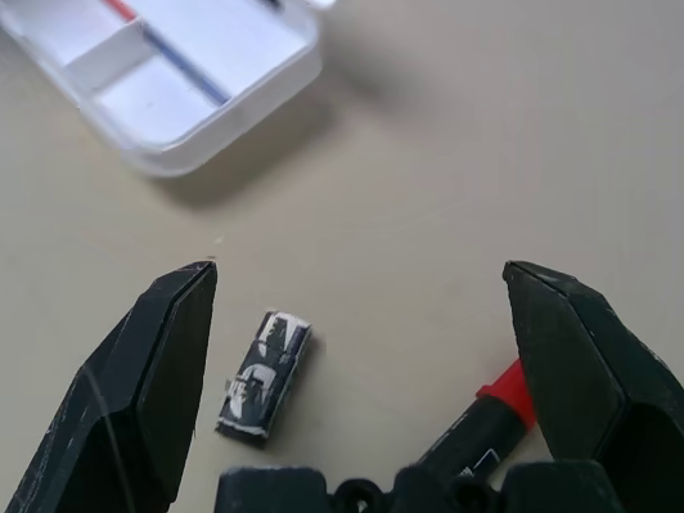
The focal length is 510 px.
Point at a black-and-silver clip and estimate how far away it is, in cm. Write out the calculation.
Position in the image: (262, 372)
Edges: (238, 432), (290, 313)
Apparent span = √((290 − 238)² + (432 − 313)²) = 130 px
Real span ≈ 4.1 cm
Distance from the camera = focal length × real span ÷ apparent span = 510 × 4.1 ÷ 130 = 16.1 cm
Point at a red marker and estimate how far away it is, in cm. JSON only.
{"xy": [499, 394], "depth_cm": 16.0}
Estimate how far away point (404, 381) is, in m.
0.172
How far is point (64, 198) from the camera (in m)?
0.199
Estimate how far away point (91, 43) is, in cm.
23.1
